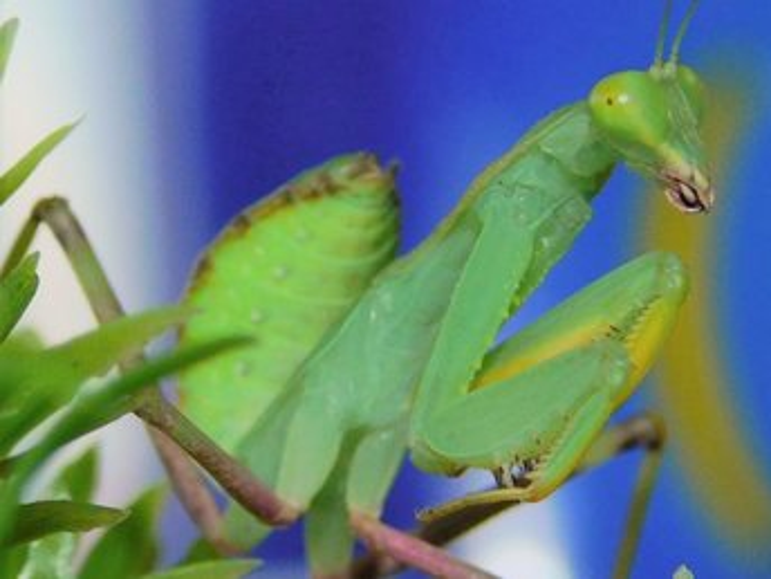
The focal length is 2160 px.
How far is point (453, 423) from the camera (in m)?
0.223
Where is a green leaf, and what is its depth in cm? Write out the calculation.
Position in the image: (128, 389)
Opposite edges: (43, 440), (240, 337)
Span in the image = sqrt((240 - 43)^2 + (440 - 337)^2) = 222 px
Real span ≈ 1.8 cm
Distance = focal length * real span / span in the image = 2160 * 1.8 / 222 = 17.5 cm
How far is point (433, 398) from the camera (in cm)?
22.7
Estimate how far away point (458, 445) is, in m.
0.221
